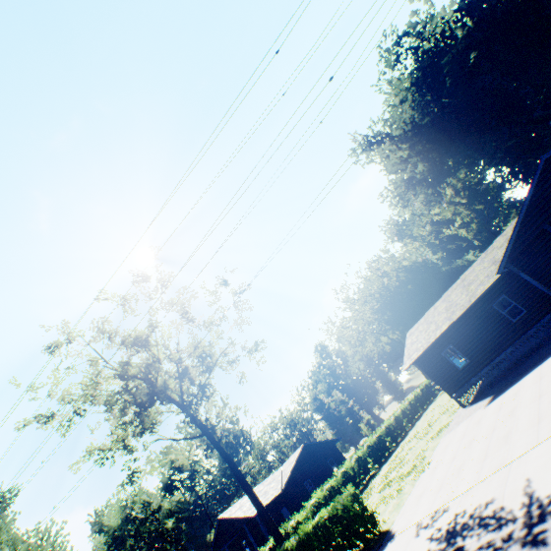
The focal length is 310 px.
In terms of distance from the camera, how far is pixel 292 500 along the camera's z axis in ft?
112

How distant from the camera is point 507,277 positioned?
21.2m

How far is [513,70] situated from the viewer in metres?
32.6

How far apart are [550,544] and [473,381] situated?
19167 mm

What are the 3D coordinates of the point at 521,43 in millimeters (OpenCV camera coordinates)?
(23478, -22198, 29863)

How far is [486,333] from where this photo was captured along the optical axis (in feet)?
72.6

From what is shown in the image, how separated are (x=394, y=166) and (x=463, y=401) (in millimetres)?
34304

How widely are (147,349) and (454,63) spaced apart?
137 ft

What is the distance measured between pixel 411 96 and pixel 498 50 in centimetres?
939

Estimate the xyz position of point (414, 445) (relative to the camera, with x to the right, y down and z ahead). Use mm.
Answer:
(11602, 14182, 26891)

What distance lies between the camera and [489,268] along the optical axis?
2274 cm

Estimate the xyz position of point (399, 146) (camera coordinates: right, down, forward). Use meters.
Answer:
(16.53, -17.37, 41.90)

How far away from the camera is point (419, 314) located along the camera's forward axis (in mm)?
51350

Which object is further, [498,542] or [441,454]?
[441,454]

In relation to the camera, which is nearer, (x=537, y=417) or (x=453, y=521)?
(x=453, y=521)

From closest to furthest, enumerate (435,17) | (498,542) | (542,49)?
1. (498,542)
2. (542,49)
3. (435,17)

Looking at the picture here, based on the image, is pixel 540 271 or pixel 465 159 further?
pixel 465 159

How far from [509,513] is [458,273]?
159 feet

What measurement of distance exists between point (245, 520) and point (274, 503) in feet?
17.4

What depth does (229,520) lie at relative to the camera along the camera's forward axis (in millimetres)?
33432

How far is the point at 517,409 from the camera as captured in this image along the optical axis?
14.0m

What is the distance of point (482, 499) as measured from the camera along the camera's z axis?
9.55m

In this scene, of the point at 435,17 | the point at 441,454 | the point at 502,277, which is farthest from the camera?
the point at 435,17
